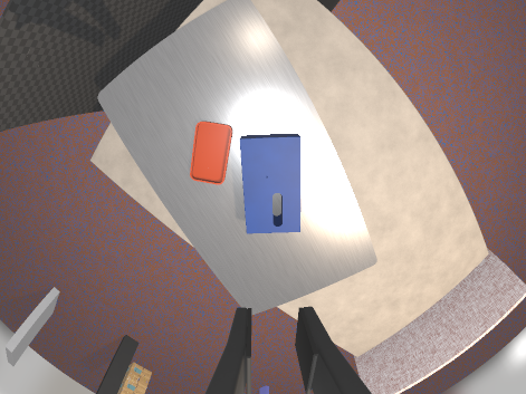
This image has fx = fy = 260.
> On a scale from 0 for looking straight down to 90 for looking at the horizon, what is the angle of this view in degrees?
21
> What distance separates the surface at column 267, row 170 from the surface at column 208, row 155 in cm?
12
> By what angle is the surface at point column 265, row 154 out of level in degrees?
0
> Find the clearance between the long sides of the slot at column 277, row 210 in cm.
2
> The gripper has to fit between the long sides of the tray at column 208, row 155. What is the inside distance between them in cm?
6
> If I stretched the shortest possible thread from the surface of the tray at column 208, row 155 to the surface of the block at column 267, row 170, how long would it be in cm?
2
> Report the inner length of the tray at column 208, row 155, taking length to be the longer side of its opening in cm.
11
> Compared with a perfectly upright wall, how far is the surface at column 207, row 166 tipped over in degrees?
90
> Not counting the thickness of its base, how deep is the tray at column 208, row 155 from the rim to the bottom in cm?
1
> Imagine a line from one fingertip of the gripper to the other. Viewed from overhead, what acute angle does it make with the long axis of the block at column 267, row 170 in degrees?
86
